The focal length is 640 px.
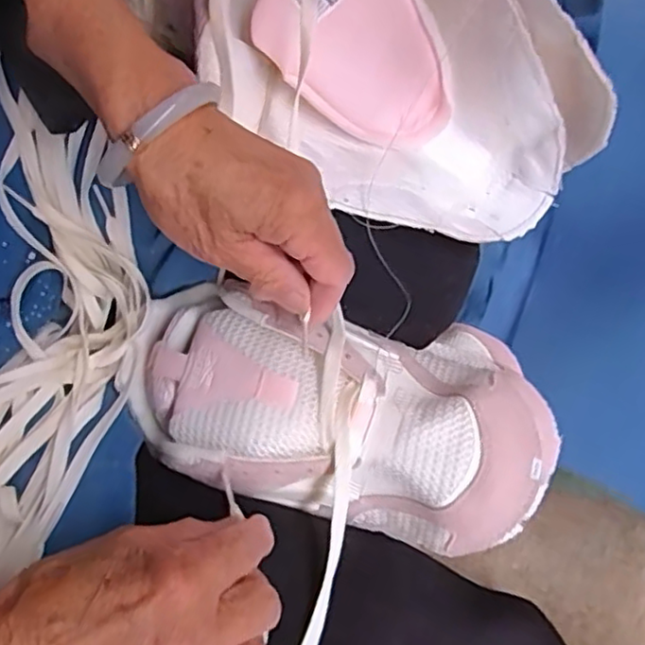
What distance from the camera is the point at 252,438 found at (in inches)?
13.25

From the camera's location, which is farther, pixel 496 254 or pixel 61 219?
pixel 496 254

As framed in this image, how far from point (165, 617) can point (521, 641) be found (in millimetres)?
397

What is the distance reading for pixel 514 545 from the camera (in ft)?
2.374

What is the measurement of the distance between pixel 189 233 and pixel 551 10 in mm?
203

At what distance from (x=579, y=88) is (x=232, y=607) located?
29.7 centimetres

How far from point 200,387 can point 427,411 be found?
4.64 inches

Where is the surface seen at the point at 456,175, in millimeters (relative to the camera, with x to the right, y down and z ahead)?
(78, -86, 378)

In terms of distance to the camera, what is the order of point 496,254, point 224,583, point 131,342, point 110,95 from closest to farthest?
1. point 110,95
2. point 224,583
3. point 131,342
4. point 496,254

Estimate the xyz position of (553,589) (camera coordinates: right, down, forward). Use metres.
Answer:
(0.238, 0.275, 0.724)

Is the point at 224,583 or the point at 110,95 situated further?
the point at 224,583

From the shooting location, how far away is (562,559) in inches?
28.65

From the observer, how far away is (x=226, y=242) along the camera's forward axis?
272 millimetres

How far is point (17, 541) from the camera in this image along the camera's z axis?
32.9cm

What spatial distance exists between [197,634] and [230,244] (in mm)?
156

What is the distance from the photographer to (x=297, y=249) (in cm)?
28.1

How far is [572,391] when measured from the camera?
0.607 meters

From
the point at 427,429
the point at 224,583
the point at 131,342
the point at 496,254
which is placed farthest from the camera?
the point at 496,254

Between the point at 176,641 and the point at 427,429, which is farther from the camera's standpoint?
the point at 427,429

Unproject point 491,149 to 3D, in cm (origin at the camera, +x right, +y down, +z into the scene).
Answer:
(9.7, -10.0, 37.4)

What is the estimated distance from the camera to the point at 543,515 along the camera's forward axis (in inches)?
28.68

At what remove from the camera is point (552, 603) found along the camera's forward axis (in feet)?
2.371

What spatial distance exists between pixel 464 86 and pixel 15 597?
33.0 cm
